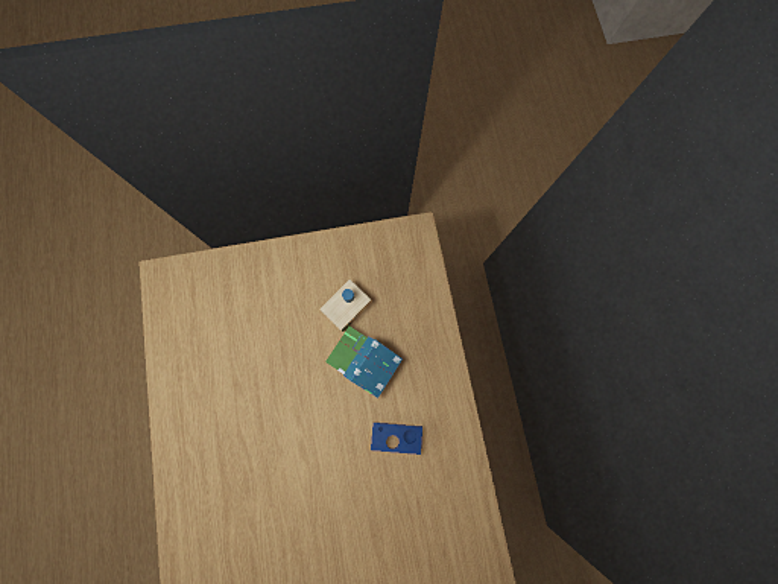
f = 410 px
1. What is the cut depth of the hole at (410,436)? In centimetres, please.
1.2
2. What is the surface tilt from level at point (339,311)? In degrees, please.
3
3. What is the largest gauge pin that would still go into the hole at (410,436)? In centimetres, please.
2.7
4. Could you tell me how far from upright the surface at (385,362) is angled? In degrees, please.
57
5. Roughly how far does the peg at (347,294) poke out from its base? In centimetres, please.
3.2
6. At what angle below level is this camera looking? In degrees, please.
78
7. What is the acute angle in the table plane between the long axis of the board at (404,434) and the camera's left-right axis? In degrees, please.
5
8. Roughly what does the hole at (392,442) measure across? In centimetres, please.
2.7
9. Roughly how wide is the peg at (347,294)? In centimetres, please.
2.4
